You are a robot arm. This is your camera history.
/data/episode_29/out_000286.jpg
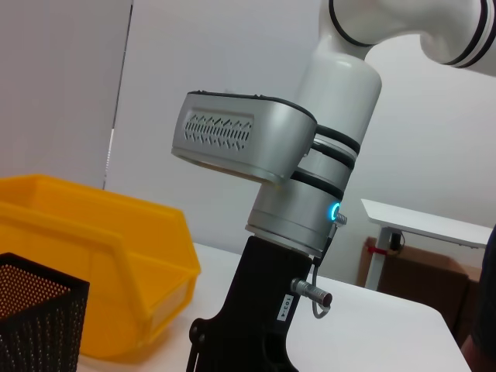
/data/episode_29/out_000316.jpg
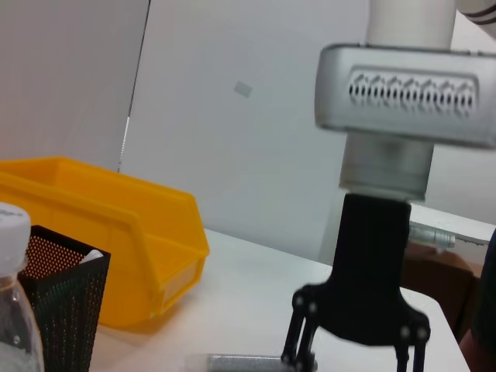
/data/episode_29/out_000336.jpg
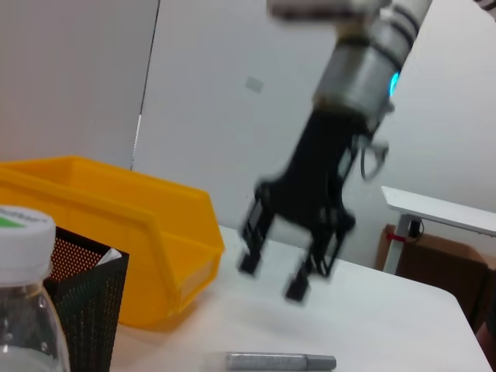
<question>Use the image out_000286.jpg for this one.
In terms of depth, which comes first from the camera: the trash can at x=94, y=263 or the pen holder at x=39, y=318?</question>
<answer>pen holder</answer>
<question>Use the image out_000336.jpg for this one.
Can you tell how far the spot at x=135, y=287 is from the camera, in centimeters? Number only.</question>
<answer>43.9</answer>
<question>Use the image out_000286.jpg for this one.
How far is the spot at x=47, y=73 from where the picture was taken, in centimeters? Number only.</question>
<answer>60.3</answer>
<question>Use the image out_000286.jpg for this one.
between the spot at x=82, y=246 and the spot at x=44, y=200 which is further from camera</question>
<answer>spot at x=44, y=200</answer>
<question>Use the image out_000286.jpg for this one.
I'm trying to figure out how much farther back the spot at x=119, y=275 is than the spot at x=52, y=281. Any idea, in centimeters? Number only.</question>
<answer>7.5</answer>
